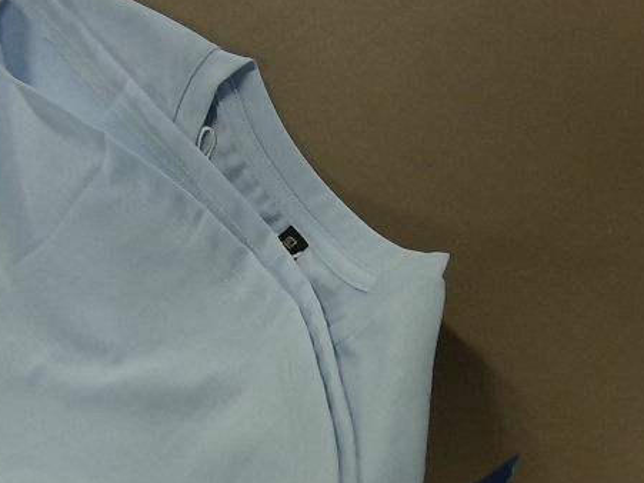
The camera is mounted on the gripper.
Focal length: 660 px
measured depth of the point at <467, 155>	30 cm
the point at <324, 90> camera depth	32 cm
sensor-to-point at <473, 197> distance	30 cm
camera-to-point at <257, 82> distance	32 cm
